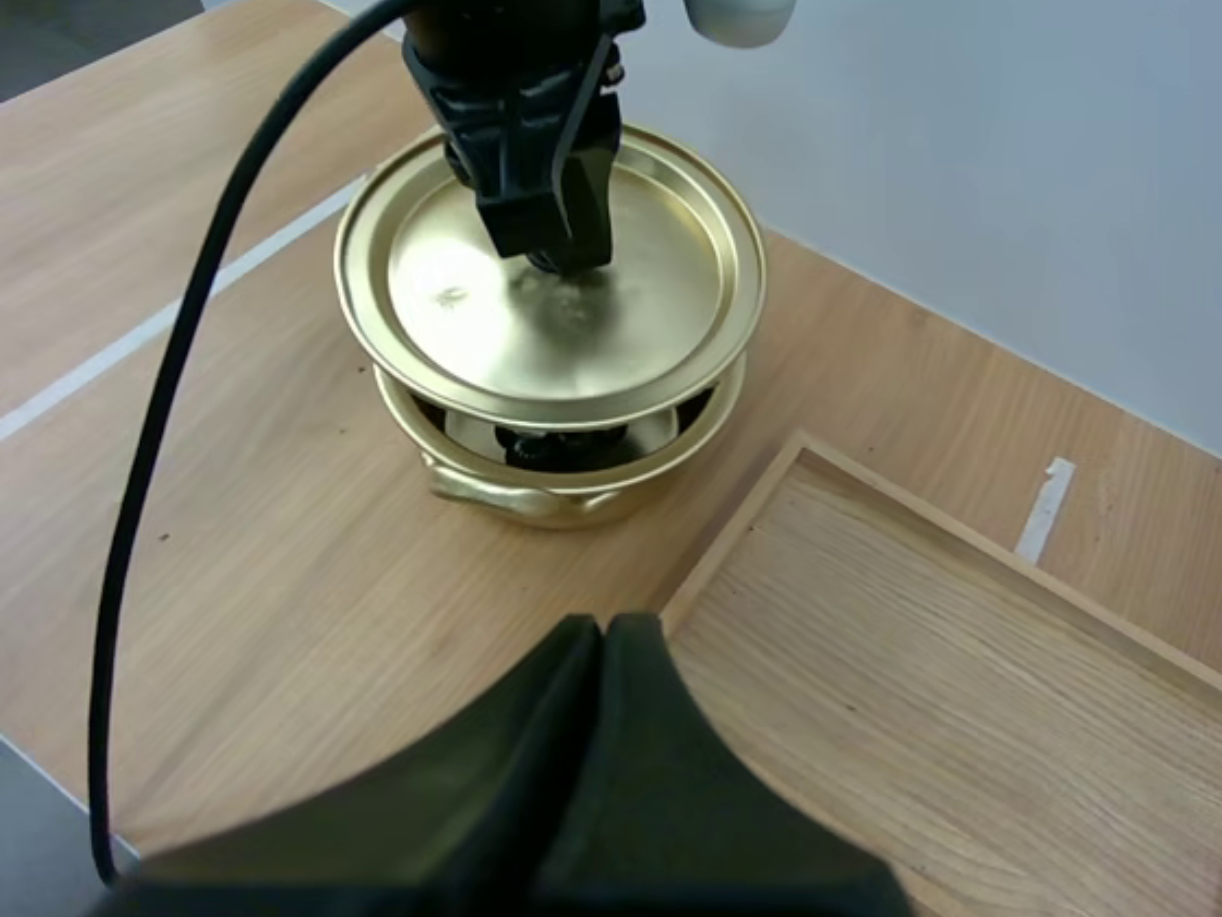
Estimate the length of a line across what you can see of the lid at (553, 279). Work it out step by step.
Physical size ≈ 16.7 cm
Edges: (339, 287), (764, 273)
Size in pixels = sqrt((764 - 339)^2 + (287 - 273)^2) = 425 px
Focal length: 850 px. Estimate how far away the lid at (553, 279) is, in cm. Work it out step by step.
Distance = focal length * physical size / size in pixels = 850 * 16.7 / 425 = 33.4 cm
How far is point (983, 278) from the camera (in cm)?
48.8
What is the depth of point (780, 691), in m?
0.36
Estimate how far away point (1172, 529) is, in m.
0.45
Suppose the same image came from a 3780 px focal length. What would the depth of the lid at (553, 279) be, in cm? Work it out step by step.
Distance = focal length * physical size / size in pixels = 3780 * 16.7 / 425 = 148.5 cm
